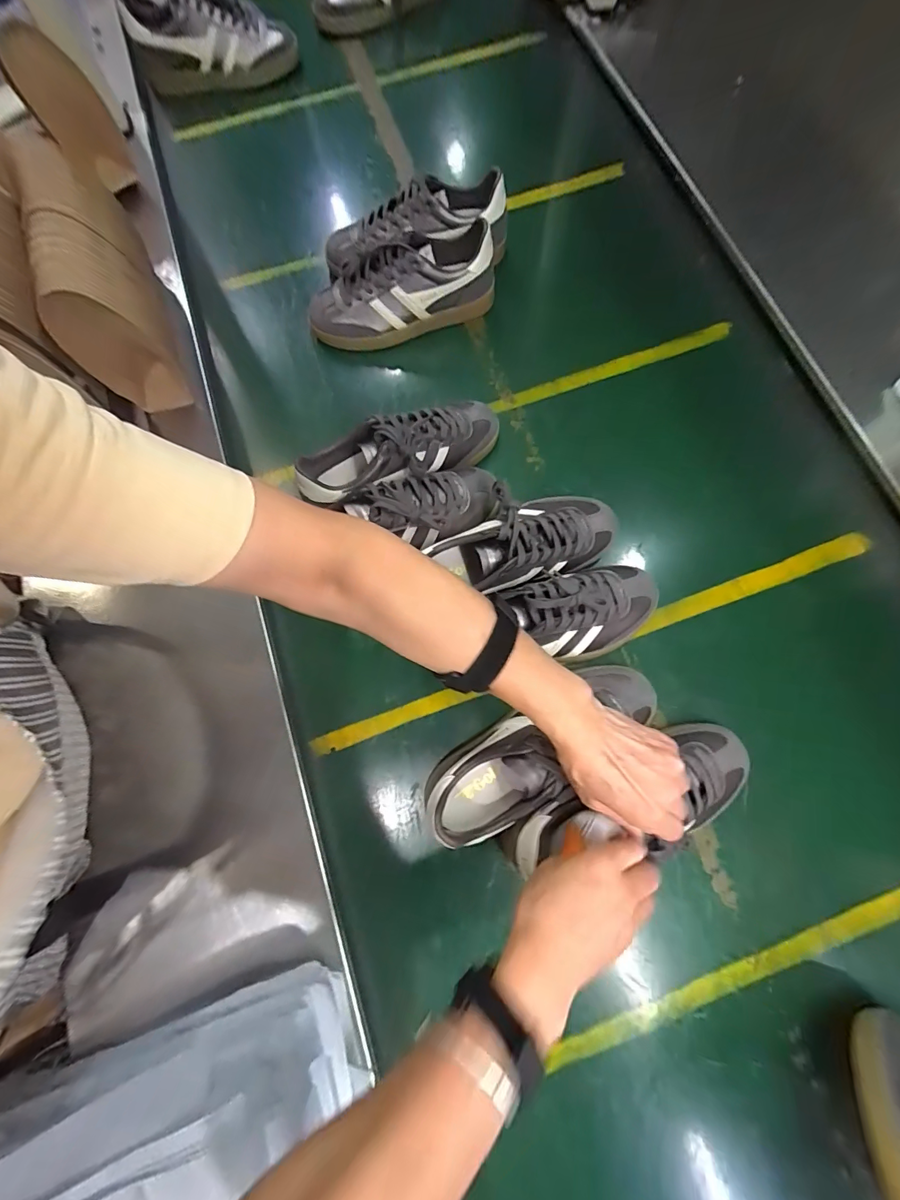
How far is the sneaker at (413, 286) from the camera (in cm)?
58.8
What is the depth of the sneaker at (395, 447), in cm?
52.0
